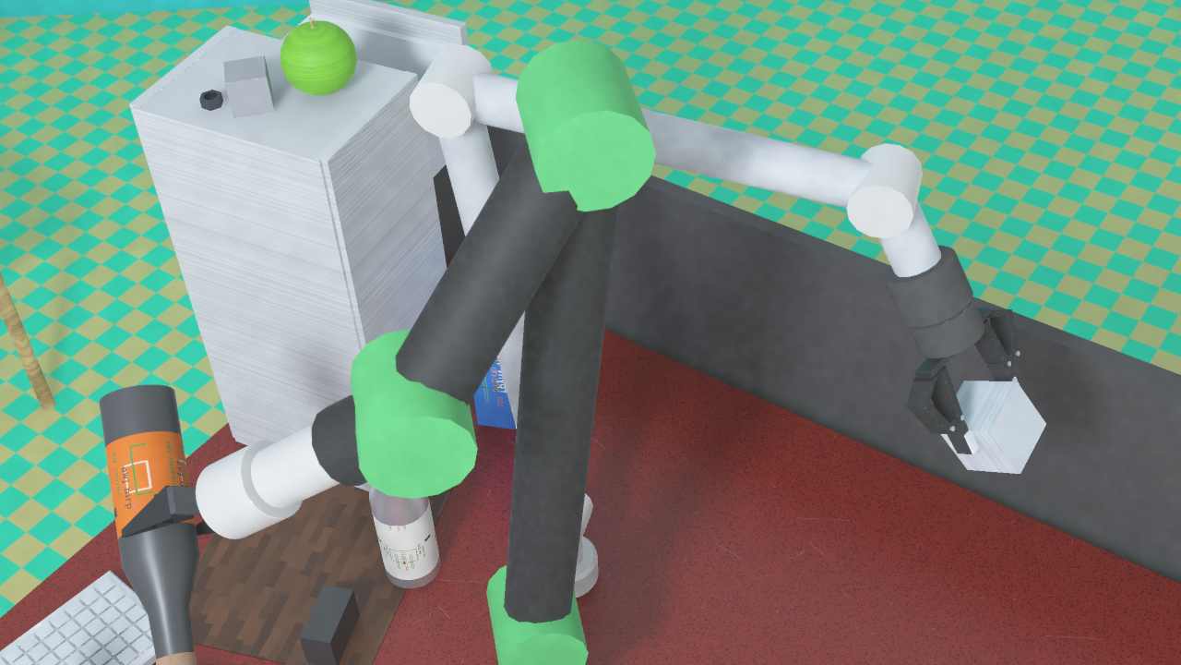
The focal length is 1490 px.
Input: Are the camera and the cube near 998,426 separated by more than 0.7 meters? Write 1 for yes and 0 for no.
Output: 1
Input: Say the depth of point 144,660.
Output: Roughly 1.54 meters
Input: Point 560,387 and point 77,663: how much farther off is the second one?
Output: Roughly 0.41 meters
